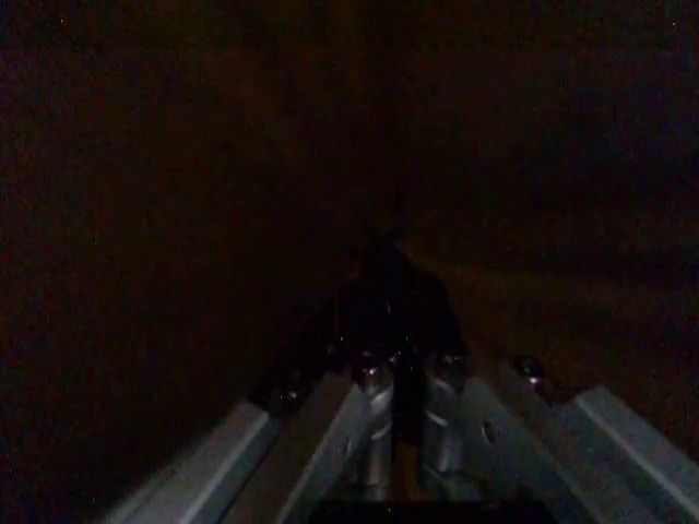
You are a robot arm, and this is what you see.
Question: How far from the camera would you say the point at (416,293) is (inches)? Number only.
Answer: 4.7

